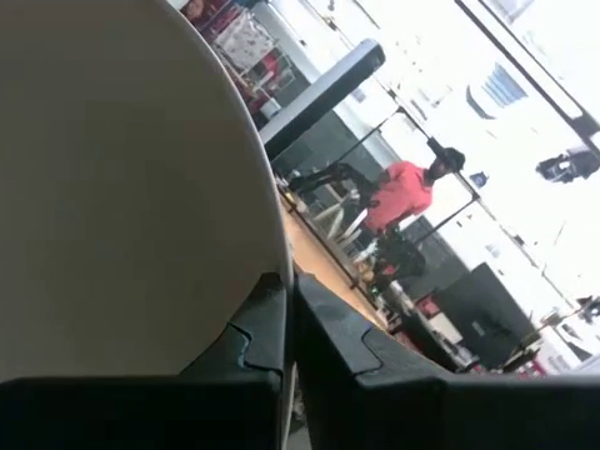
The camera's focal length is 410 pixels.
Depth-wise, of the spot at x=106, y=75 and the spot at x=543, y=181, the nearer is the spot at x=106, y=75.
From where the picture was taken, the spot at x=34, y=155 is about 0.13 metres away.
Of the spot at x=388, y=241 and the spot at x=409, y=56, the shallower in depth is the spot at x=388, y=241.
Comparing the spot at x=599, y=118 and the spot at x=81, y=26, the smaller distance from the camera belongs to the spot at x=81, y=26.
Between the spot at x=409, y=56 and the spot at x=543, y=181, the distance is 1.71 metres.
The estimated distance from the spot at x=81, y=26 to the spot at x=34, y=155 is 0.05 metres.
